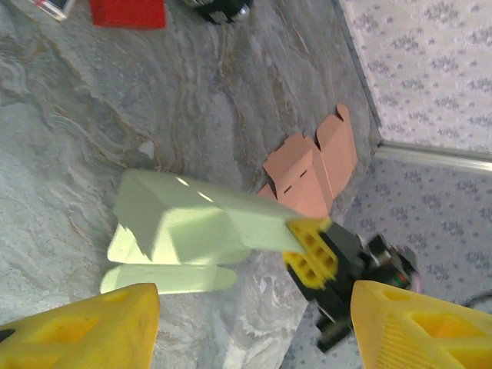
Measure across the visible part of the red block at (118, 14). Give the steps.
Actual size ≈ 6.4 cm
Endpoints: (92, 14), (164, 14)
Apparent size = 164 − 92 = 72 px
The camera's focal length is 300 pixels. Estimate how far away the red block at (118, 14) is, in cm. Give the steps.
Depth = focal length × actual size ÷ apparent size = 300 × 6.4 ÷ 72 = 26.7 cm
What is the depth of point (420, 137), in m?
0.823
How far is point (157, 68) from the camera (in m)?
0.331
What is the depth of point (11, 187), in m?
0.260
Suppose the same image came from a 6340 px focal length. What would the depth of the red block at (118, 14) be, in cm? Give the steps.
Depth = focal length × actual size ÷ apparent size = 6340 × 6.4 ÷ 72 = 563.6 cm
